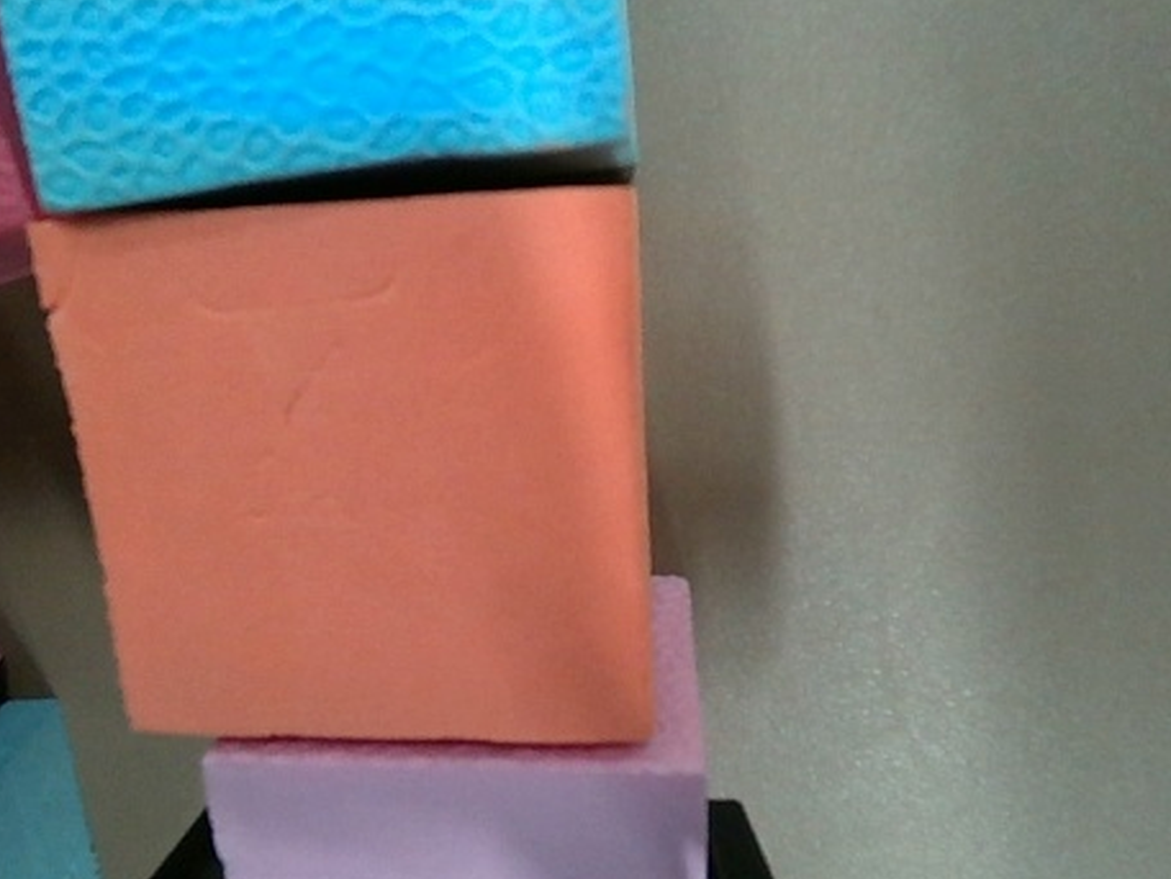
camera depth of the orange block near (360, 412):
4 inches
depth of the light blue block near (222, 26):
4 inches
